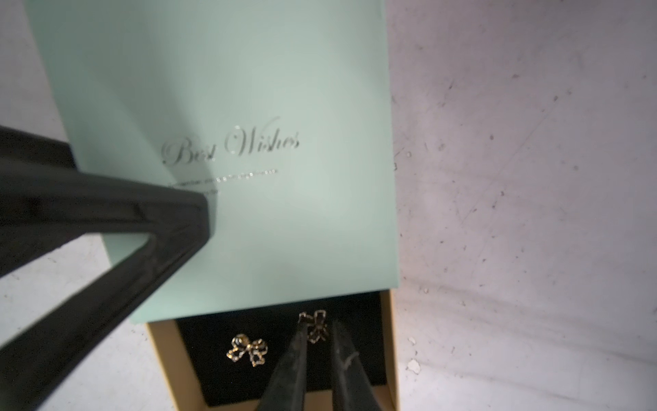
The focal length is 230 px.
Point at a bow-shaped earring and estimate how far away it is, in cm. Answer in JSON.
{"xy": [243, 346], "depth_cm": 11.3}
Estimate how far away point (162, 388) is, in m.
0.12
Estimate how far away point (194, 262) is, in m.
0.07
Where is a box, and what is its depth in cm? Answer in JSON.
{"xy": [181, 377], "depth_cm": 10.4}
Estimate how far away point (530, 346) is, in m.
0.12
